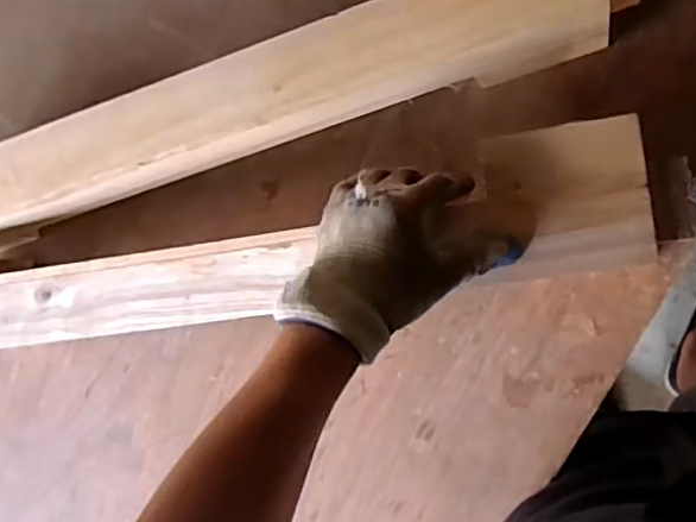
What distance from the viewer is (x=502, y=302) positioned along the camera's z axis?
1.931 feet

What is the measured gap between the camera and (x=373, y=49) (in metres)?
0.513

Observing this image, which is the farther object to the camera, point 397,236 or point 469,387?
point 469,387

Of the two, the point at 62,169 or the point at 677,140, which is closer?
the point at 677,140

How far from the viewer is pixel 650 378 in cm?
120.6

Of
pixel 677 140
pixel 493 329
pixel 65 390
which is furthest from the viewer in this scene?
pixel 65 390

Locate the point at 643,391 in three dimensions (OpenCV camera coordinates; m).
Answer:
(0.571, 0.254, 1.216)

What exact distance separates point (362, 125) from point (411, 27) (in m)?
0.148

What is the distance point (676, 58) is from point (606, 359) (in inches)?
10.63

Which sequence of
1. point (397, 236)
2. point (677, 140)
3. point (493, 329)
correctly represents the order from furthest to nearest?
point (493, 329) > point (677, 140) > point (397, 236)

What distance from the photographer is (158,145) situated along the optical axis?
22.82 inches

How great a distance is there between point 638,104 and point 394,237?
27.2cm

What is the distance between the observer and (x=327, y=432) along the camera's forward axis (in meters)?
0.659

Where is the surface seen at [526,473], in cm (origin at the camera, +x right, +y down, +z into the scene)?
(16.2, 19.1, 58.5)

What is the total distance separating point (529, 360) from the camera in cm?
58.1

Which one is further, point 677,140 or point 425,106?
point 425,106

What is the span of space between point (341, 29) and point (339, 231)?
0.163 meters

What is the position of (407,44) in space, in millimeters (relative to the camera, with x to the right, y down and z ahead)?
(48, -166, 505)

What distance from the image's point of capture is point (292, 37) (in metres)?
0.525

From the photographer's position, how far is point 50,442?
29.48 inches

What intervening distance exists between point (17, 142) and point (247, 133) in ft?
0.749

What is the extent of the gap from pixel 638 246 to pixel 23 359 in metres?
0.635

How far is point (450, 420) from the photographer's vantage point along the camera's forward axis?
61.2cm
